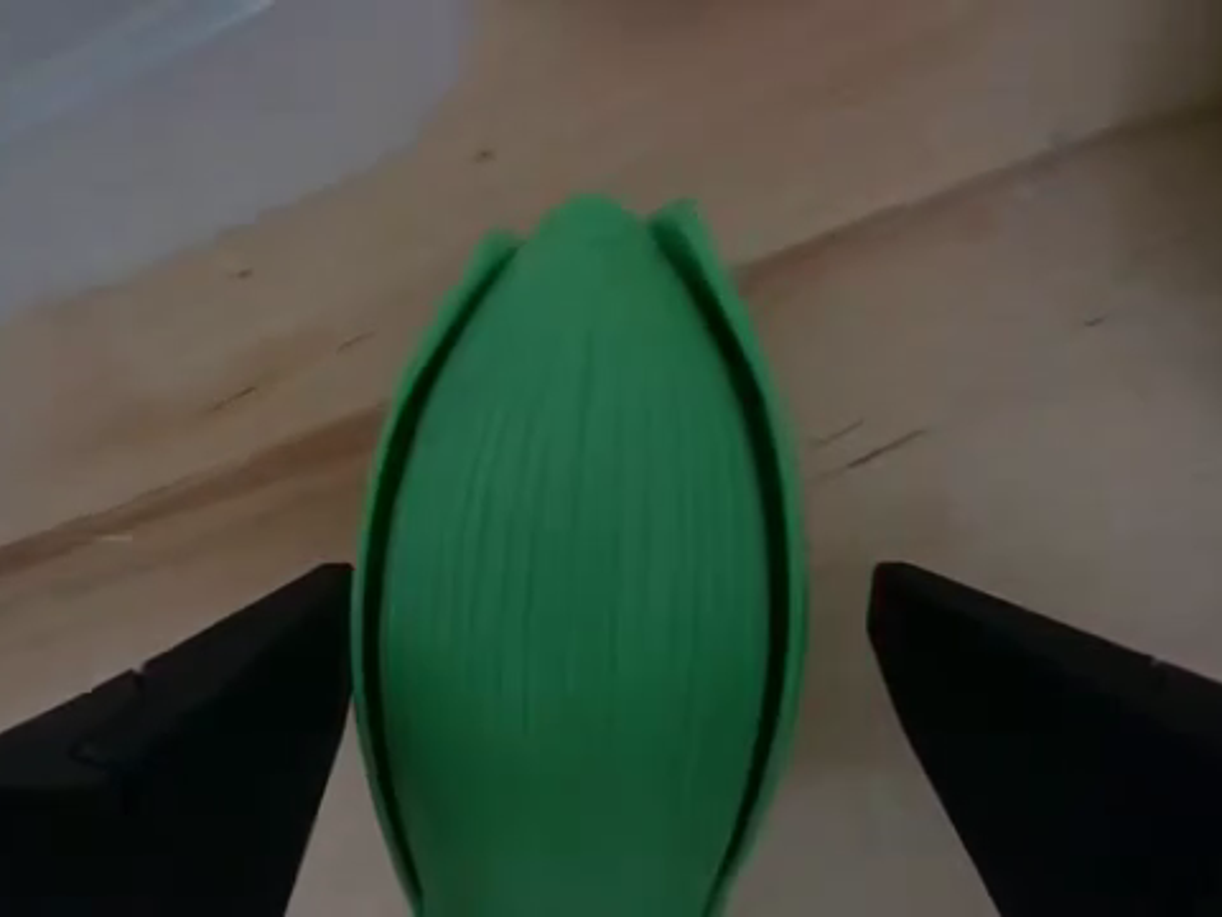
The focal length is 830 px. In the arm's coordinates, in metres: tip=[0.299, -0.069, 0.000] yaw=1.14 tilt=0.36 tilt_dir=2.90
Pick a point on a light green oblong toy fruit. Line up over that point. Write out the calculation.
Light green oblong toy fruit: at (581, 589)
Where the gripper would land: (622, 611)
Offset right in the image ≈ -0.004 m
Offset up in the image ≈ 0.006 m
Image right, in the arm's axes = (cos(yaw), sin(yaw)) = (cos(1.14), sin(1.14)) = (0.418, 0.909)
Image up, in the arm's axes = (-sin(yaw), cos(yaw)) = (-0.909, 0.418)
Move = offset right * image right + offset up * image up = -0.004 * (0.418, 0.909) + 0.006 * (-0.909, 0.418) = (-0.007, -0.001) m
Target = tip + move = (0.299, -0.069) + (-0.007, -0.001) = (0.292, -0.070) m
Distance to move = sqrt((-0.007)^2 + (-0.001)^2) = 0.007 m
Lined up before the move (within 0.02 m)? 0.007 < 0.02, so yes
